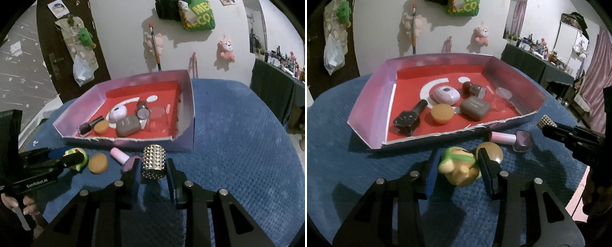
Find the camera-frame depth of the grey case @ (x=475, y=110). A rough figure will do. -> 20 centimeters.
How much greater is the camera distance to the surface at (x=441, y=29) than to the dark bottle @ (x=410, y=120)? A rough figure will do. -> 77 centimeters.
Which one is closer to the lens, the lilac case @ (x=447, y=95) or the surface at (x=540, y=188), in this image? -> The surface at (x=540, y=188).
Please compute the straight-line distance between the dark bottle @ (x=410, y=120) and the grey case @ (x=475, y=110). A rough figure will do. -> 11 centimeters.
